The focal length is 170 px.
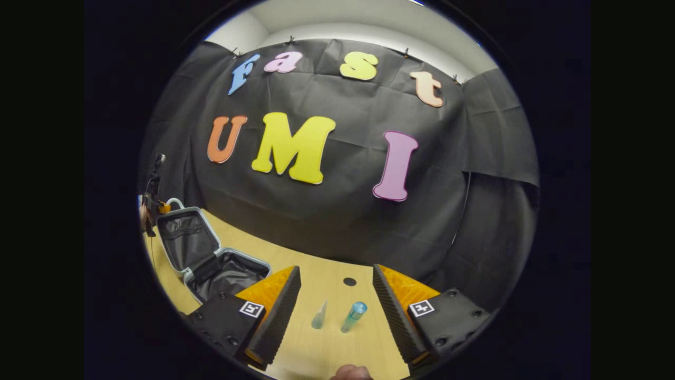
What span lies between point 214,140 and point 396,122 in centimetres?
102.1

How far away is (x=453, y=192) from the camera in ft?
2.444

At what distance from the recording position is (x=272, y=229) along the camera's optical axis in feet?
2.830

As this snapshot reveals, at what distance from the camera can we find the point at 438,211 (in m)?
0.765

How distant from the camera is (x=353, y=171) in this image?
0.738 m

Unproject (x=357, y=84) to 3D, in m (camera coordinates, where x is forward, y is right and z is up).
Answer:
(0.652, 0.113, 0.676)

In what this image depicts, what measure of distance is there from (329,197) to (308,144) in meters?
0.292

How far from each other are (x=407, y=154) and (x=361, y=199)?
31.1 centimetres

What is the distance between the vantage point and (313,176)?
769 millimetres

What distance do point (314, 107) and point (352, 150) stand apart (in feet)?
1.015

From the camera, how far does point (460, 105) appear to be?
2.044 ft

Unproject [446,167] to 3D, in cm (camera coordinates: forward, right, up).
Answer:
(71.2, 55.9, 21.6)

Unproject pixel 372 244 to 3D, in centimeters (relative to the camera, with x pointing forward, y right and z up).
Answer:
(82.0, 18.8, -21.2)

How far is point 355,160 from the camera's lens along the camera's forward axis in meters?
0.732

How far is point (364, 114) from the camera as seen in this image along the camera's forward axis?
0.688m

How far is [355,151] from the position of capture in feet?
2.381

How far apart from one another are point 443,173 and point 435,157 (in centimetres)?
10.1

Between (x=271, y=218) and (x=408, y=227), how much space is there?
2.253ft
